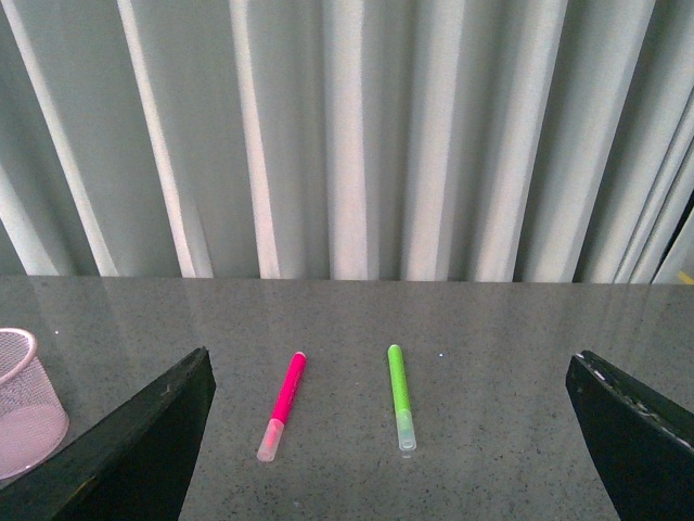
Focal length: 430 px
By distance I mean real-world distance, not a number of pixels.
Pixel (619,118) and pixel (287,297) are 49 cm apart.
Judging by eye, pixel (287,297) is 63 cm from the camera.
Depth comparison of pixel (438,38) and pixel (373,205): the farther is pixel (373,205).
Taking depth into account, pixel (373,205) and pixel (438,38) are 22 cm apart.
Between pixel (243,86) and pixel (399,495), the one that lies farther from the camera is pixel (243,86).
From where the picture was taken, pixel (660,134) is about 52 cm away.
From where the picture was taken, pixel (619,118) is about 53 cm away.
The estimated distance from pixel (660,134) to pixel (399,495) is 52 cm.
